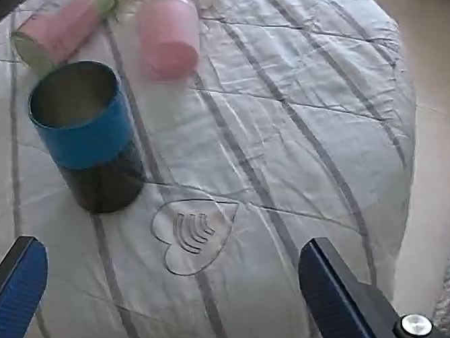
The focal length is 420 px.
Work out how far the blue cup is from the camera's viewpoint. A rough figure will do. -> 296 millimetres
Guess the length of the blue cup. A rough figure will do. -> 119 millimetres
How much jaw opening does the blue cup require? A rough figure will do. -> 61 millimetres
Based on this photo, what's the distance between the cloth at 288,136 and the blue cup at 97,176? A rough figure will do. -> 162 millimetres
